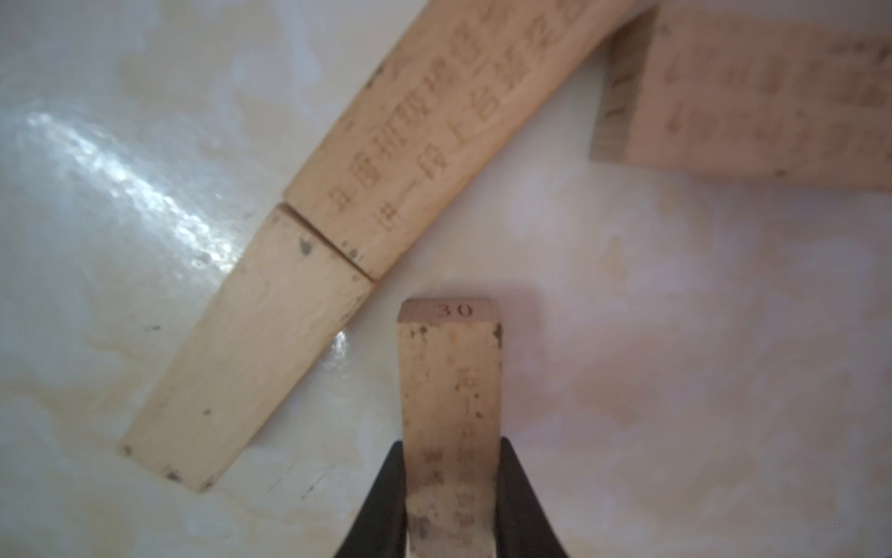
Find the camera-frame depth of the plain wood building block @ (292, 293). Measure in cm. 6.7 cm
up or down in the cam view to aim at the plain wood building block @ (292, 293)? up
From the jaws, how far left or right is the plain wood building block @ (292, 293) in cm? left 3.2 cm
